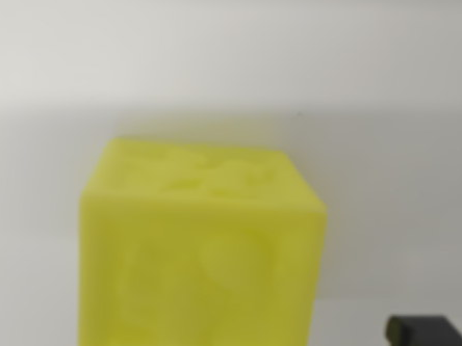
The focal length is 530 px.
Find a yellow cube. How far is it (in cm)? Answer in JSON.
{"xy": [202, 235], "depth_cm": 11.9}
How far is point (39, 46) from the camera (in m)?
0.156
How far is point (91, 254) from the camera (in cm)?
11.9
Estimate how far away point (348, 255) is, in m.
0.174
